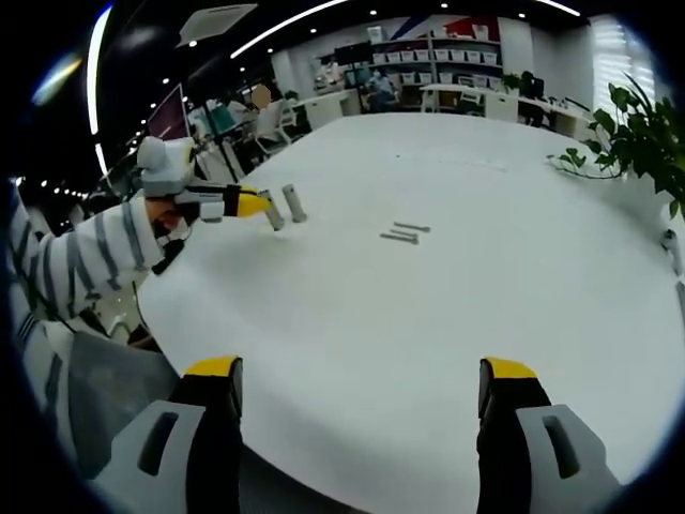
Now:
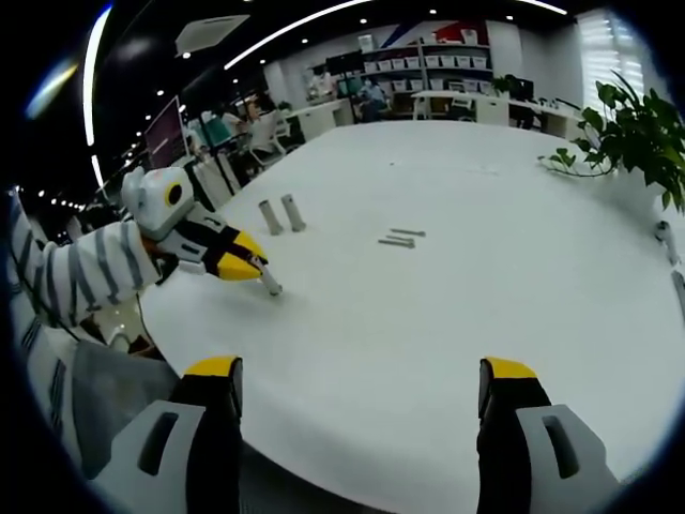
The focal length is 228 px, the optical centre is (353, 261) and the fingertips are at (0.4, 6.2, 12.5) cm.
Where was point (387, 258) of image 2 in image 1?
[391, 253]
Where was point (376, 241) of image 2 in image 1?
[379, 235]
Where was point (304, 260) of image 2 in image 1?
[305, 252]
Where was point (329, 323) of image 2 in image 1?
[329, 319]
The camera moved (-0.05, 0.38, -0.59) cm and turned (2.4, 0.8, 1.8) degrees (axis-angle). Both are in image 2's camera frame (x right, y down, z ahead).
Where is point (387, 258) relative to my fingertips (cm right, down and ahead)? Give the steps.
In image 1: (391, 253)
Lens distortion: small
With the camera's turn undone = (391, 253) rotated by (-2.4, -0.8, -1.8) degrees = (388, 261)
Shift in y = 261 - 258 = 3 px, too small to triangulate
Estimated depth ≈ 29.0 cm
Right of the camera = (x - centre x) * depth / focal length = (387 - 353) * 29.0 / 228 = 4.3 cm
Down from the camera = (y - centre y) * depth / focal length = (258 - 261) * 29.0 / 228 = -0.4 cm
From the fingertips = (right, down, depth) - fingertips = (4.3, -0.4, 29.0) - (0.4, 6.2, 12.5) = (3.9, -6.6, 16.5) cm
Would closing now pinch that exact spot? no
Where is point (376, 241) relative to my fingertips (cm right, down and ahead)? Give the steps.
In image 1: (379, 235)
Lens distortion: small
With the camera's turn undone = (379, 235) rotated by (-2.4, -0.8, -1.8) degrees = (375, 244)
Shift in y = 244 - 241 = 3 px, too small to triangulate
Estimated depth ≈ 31.8 cm
Right of the camera = (x - centre x) * depth / focal length = (376 - 353) * 31.8 / 228 = 3.2 cm
Down from the camera = (y - centre y) * depth / focal length = (241 - 261) * 31.8 / 228 = -2.8 cm
From the fingertips = (right, down, depth) - fingertips = (3.2, -2.8, 31.8) - (0.4, 6.2, 12.5) = (2.8, -9.0, 19.3) cm
Would closing now pinch that exact spot? no
